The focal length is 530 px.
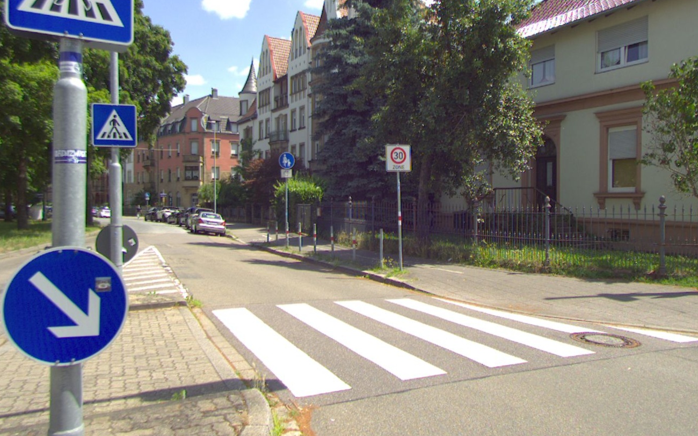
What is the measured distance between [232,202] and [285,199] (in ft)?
73.9

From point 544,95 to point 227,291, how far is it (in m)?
14.3

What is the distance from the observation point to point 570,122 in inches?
716

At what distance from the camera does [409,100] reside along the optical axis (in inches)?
598

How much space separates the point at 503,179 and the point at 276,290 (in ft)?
44.5

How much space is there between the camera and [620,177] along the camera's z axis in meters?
17.1

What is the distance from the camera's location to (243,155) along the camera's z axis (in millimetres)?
48469

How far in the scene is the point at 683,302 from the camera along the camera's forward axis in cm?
885

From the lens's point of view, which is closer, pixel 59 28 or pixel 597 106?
pixel 59 28

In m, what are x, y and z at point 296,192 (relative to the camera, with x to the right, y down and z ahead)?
(-2.88, -1.34, 29.04)

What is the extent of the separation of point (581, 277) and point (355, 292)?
187 inches

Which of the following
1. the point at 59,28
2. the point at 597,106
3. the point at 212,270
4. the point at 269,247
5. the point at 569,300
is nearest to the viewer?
the point at 59,28

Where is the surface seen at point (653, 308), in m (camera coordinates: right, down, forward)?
(4.79, 1.37, 8.48)

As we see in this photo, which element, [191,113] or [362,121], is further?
[191,113]

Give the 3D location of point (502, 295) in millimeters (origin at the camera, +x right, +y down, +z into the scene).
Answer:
(2777, 1351, 9698)

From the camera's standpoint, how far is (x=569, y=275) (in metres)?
11.1

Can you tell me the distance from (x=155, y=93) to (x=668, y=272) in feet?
125

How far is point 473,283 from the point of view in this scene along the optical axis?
35.2 feet

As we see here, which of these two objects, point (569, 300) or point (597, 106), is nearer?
point (569, 300)

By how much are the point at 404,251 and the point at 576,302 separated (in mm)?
7386

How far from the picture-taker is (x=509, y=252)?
13.4 metres

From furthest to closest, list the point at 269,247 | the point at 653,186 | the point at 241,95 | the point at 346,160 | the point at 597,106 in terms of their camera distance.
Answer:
the point at 241,95, the point at 346,160, the point at 269,247, the point at 597,106, the point at 653,186

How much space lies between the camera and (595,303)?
29.0ft
